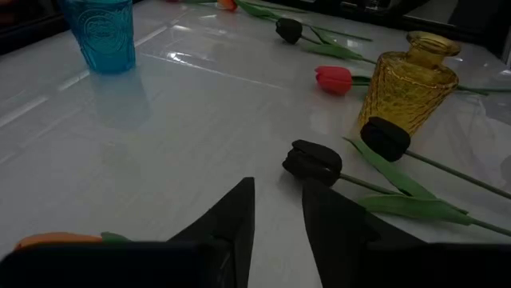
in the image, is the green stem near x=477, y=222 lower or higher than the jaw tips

Lower

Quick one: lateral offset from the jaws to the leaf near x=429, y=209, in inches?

Right: 4.9 inches

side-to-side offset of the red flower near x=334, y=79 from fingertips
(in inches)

Right: 3.4 inches

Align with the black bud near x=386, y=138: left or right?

Right

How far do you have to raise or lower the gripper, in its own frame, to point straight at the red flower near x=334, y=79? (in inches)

Up: 0.9 inches

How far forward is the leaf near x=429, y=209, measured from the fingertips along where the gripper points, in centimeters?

7.6 centimeters

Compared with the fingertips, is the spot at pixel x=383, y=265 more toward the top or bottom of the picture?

Bottom

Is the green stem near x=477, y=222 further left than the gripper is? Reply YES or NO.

NO

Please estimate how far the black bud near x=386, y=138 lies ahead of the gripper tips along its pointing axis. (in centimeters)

12.4 centimeters

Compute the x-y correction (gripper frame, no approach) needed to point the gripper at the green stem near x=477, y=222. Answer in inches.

Right: 6.6 inches and down: 2.9 inches

